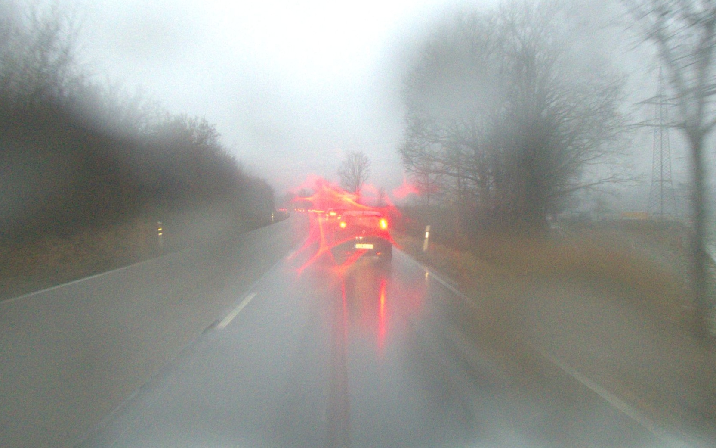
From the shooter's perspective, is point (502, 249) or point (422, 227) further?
point (502, 249)

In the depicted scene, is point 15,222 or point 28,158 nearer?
point 15,222

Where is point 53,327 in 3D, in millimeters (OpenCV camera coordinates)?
(-3960, 1273, 9048)

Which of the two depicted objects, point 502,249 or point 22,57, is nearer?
point 22,57

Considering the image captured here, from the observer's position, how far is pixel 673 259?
1163 centimetres

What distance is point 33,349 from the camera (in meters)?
7.62

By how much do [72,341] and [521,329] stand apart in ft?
19.3

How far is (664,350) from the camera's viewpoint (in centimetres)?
733

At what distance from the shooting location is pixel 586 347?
8.07 metres

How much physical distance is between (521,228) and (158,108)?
24.2 meters

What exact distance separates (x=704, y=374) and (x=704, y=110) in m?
6.05

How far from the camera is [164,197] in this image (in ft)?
132

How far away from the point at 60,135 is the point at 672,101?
71.7ft

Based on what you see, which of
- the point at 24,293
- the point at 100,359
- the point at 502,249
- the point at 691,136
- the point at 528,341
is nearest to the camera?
the point at 100,359

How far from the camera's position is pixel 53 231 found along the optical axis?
23664mm

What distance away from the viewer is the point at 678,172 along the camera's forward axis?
11708 mm

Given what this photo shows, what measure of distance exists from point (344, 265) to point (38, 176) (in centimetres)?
1324

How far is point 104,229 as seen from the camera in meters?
28.1

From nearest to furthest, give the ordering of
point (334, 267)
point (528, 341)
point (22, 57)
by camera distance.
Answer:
point (528, 341) < point (334, 267) < point (22, 57)

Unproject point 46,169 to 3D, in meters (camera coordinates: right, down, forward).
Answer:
(-11.80, -1.96, 26.27)

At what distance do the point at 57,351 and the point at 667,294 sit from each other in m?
9.32

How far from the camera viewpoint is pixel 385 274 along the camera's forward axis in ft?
62.1

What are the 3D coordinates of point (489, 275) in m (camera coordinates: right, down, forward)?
(2.85, 1.06, 15.13)
